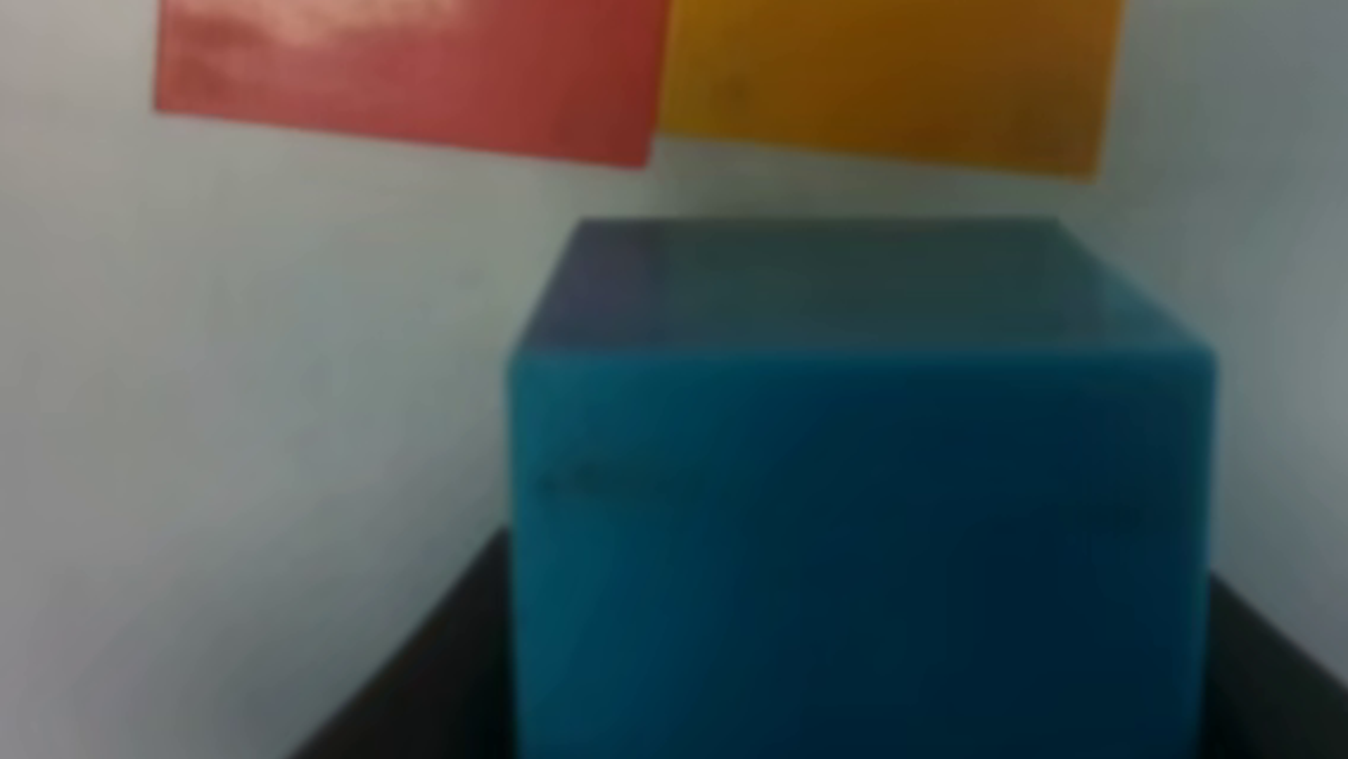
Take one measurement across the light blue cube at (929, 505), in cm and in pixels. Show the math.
Physical span ≈ 4.3 cm
Edge pixels: (511, 505), (1209, 505)
Span in the image = 1209 − 511 = 698 px
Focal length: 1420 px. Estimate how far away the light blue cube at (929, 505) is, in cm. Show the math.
Distance from the camera = focal length × physical span ÷ span in the image = 1420 × 4.3 ÷ 698 = 8.7 cm
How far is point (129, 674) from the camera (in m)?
0.09
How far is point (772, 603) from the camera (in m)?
0.09
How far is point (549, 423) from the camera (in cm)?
8.5
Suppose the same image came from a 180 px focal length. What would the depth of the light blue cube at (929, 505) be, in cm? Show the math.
Distance from the camera = focal length × physical span ÷ span in the image = 180 × 4.3 ÷ 698 = 1.1 cm
